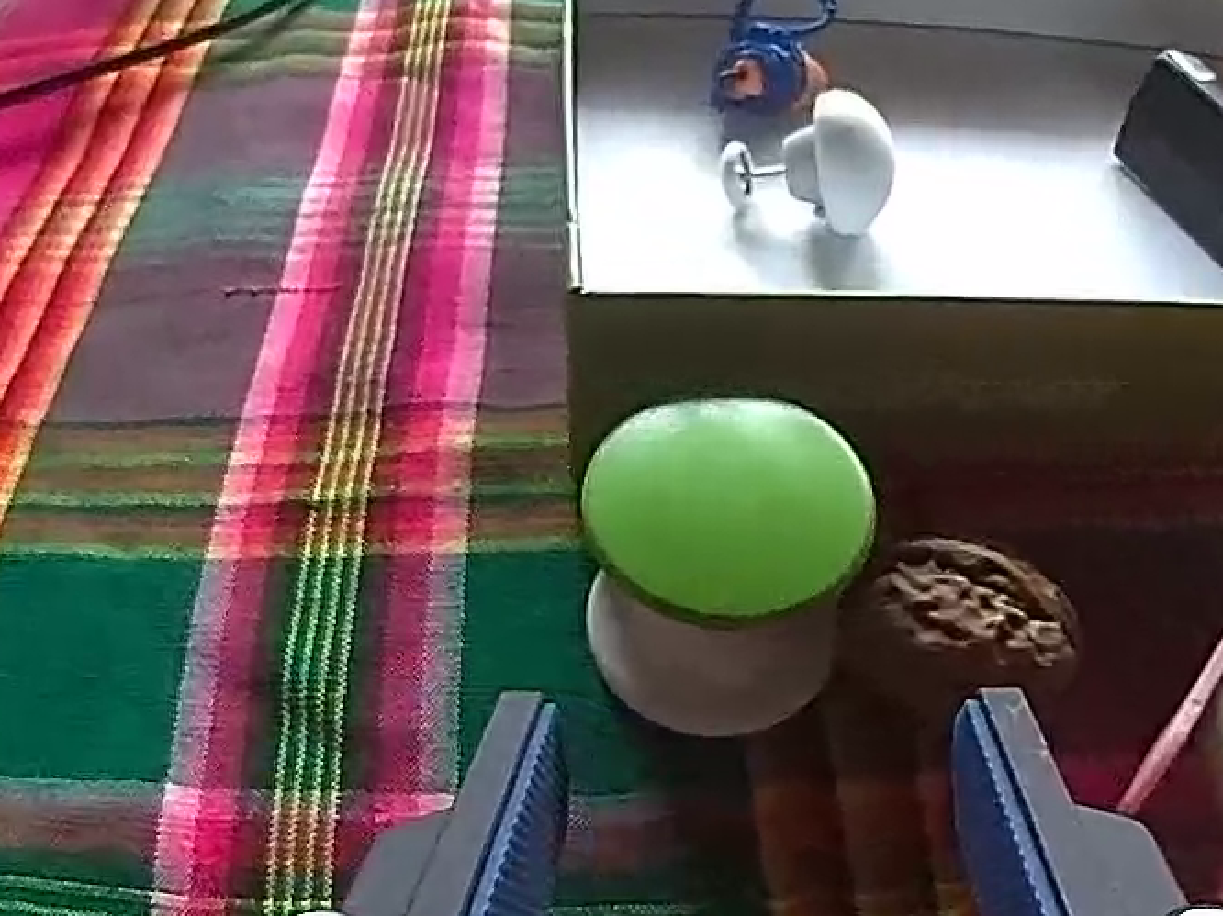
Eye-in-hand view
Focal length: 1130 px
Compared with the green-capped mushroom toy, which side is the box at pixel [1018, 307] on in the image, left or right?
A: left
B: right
B

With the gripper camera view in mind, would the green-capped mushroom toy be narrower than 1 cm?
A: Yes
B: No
B

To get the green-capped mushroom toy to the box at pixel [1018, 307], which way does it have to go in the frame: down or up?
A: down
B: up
B

